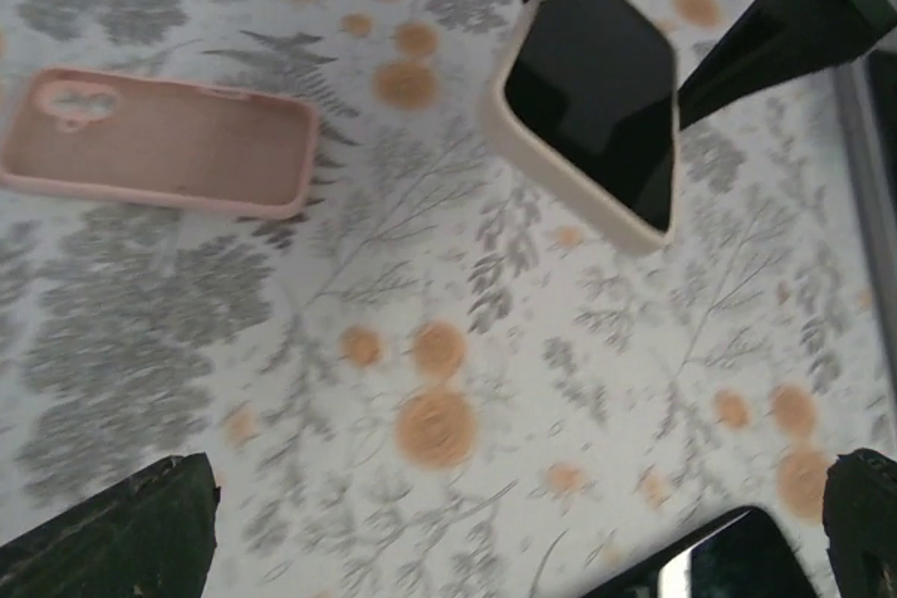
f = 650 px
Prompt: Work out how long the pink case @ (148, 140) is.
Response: Approximately 15.4 centimeters.

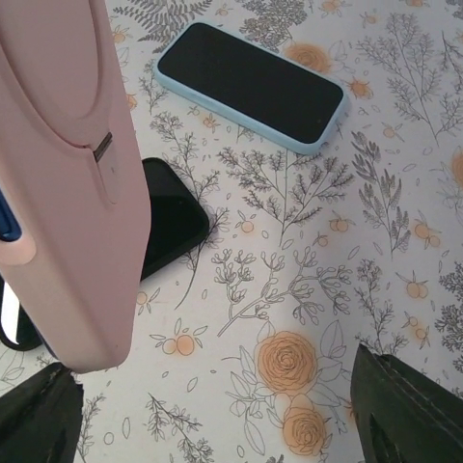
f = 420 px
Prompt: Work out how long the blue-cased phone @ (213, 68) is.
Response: Approximately 15.4 centimeters.

